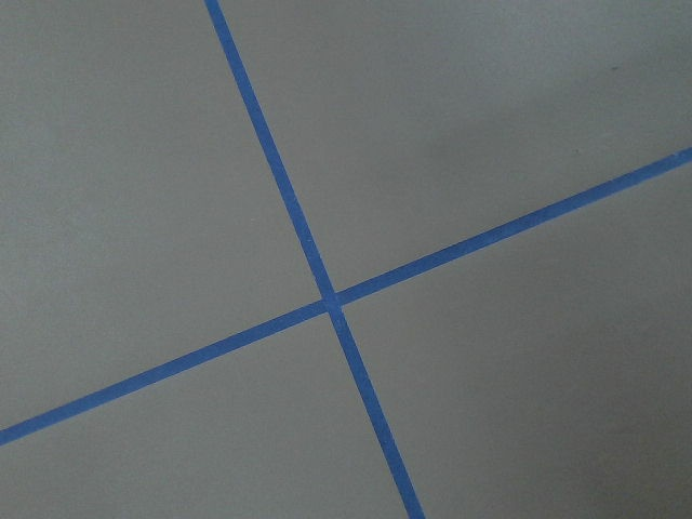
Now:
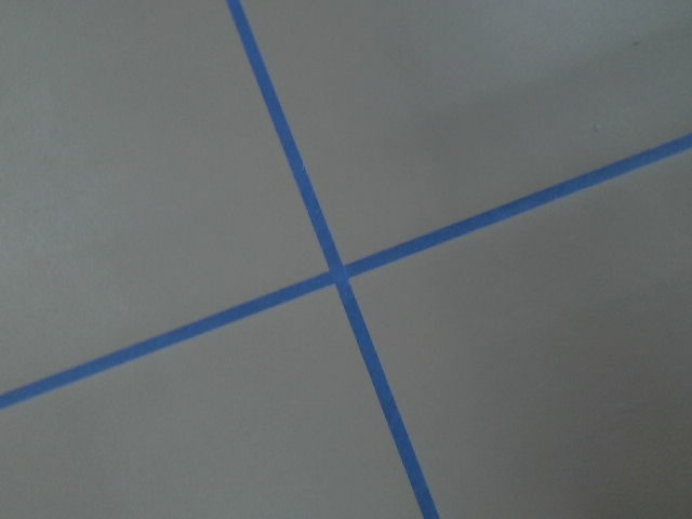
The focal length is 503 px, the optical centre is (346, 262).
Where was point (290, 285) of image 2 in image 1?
[284, 314]
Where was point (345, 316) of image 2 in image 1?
[338, 343]
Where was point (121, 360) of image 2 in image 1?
[121, 391]
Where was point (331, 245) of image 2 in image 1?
[323, 274]
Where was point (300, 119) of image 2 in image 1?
[290, 152]
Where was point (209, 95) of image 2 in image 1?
[202, 131]
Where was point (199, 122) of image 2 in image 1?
[193, 157]
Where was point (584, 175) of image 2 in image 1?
[568, 199]
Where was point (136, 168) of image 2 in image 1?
[133, 203]
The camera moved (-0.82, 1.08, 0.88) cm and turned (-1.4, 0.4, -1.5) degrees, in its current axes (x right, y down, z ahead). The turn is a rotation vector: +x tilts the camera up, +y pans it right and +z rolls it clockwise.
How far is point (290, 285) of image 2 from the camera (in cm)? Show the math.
In image 1: (284, 314)
Lens distortion: small
Without the rotation = (284, 314) rotated by (1.4, -0.4, 1.5) degrees = (279, 300)
Disparity in y = 300 − 285 = 15 px
Pixels from centre = 300 − 262 = 38 px
Depth = (focal length × move down − pixels from centre × move ahead) ÷ disparity = (503 × 1.08 − 38 × 0.88) ÷ 15 = (543.24 − 33.44) ÷ 15 = 509.8 ÷ 15 = 34.0 cm
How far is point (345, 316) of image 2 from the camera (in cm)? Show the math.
In image 1: (338, 343)
Lens distortion: small
Without the rotation = (338, 343) rotated by (1.4, -0.4, 1.5) degrees = (333, 330)
Disparity in y = 330 − 316 = 14 px
Pixels from centre = 330 − 262 = 68 px
Depth = (focal length × move down − pixels from centre × move ahead) ÷ disparity = (503 × 1.08 − 68 × 0.88) ÷ 14 = (543.24 − 59.84) ÷ 14 = 483.4 ÷ 14 = 34.5 cm
